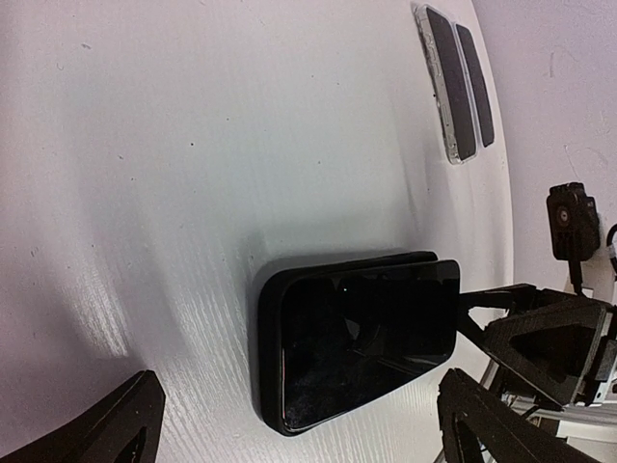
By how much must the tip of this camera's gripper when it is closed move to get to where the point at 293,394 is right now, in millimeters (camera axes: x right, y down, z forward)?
(-2, 15, 29)

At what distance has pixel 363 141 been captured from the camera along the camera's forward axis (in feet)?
0.577

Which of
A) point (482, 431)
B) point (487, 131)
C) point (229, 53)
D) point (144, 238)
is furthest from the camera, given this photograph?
point (487, 131)

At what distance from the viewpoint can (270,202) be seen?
131mm

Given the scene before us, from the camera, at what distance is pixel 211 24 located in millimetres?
110

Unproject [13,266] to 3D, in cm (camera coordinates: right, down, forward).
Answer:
(-8.0, 1.1, 6.7)

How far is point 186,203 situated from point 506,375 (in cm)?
56.0

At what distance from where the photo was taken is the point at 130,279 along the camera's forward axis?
93 millimetres

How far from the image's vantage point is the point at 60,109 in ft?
0.247

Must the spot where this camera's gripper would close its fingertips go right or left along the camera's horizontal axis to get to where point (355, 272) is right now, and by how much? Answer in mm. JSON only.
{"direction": "right", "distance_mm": 25}

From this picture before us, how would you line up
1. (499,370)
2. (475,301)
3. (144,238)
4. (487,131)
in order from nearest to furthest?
(144,238), (475,301), (487,131), (499,370)

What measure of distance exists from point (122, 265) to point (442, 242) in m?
0.238

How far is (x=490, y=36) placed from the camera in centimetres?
44.5

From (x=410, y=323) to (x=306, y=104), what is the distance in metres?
0.127

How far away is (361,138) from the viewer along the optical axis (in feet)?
0.571

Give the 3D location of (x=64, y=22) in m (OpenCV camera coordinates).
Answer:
(-0.075, -0.064, 0.072)

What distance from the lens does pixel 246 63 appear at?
122 mm

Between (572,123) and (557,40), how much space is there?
146 mm

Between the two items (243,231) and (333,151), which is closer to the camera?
(243,231)

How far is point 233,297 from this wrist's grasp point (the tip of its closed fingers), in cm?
4.4

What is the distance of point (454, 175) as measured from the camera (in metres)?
0.277

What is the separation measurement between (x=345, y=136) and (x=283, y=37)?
0.195 feet

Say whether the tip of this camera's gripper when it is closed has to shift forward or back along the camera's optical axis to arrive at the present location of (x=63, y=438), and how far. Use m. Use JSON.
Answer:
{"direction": "back", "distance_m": 0.042}

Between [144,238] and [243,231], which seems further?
[243,231]

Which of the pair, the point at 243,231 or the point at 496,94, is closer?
the point at 243,231

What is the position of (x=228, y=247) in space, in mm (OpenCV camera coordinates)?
(-26, 8, 118)

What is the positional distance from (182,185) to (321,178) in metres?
0.068
